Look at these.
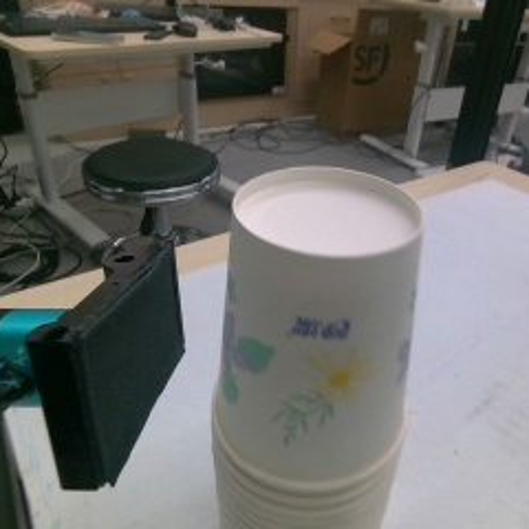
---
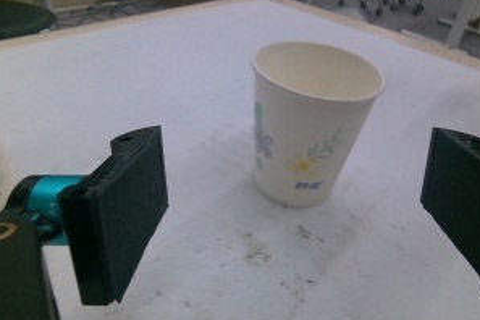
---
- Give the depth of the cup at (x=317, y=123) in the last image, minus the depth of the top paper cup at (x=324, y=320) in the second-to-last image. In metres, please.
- 0.050 meters
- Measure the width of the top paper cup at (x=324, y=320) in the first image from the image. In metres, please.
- 0.052 meters
